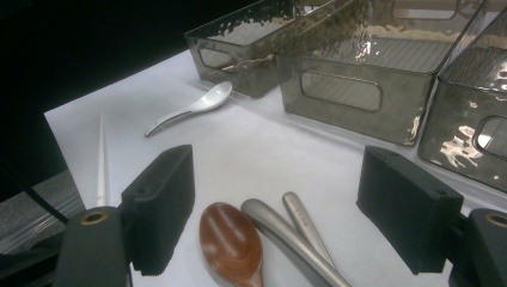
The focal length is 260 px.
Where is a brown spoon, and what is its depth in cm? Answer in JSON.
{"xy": [231, 244], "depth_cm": 18.1}
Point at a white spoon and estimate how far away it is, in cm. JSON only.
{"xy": [213, 98], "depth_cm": 36.4}
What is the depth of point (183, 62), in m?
0.522
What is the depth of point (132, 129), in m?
0.364
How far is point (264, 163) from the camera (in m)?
0.265
